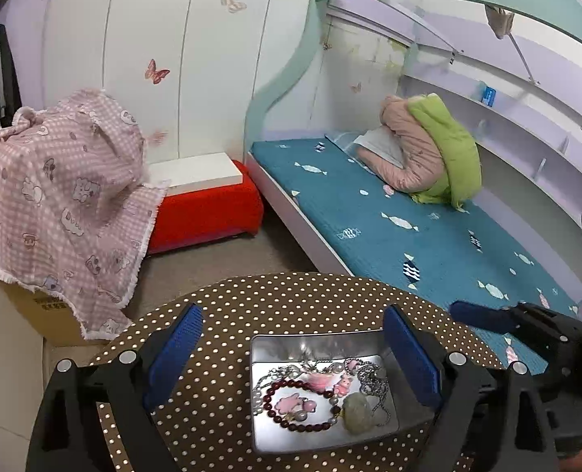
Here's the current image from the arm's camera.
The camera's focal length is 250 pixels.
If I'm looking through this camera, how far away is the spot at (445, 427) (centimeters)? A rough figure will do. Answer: ~4cm.
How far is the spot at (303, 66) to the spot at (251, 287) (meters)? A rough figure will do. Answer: ~1.34m.
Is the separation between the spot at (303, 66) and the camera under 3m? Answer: Yes.
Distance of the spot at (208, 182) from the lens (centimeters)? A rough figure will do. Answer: ~108cm.
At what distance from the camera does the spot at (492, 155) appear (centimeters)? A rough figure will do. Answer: ~110cm.
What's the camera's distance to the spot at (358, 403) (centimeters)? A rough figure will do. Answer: ~19cm.
